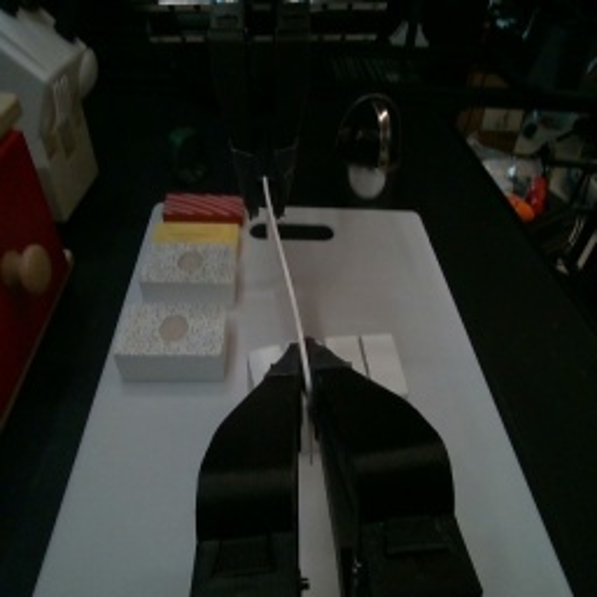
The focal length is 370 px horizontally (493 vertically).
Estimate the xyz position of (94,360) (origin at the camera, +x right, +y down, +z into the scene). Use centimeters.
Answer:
(-13.4, 2.9, 23.8)

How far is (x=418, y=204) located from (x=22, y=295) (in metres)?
0.323

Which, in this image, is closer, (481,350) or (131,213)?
(481,350)

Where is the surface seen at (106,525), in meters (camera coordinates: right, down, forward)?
(-0.098, 0.086, 0.184)

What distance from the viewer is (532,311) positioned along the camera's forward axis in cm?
28.5

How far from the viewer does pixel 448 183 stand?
1.248 ft

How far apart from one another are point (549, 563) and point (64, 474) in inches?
10.19

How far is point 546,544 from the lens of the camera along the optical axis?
0.192 meters

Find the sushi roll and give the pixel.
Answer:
(367, 364)

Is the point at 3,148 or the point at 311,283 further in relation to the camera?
the point at 311,283

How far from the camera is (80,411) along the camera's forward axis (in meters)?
0.217

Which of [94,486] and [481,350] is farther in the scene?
[481,350]

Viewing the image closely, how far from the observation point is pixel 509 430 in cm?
22.7

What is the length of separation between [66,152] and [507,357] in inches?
14.33

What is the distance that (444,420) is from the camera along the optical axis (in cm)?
22.8

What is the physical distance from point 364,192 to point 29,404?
11.30 inches

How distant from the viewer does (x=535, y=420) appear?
0.232 meters

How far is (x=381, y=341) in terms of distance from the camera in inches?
8.17
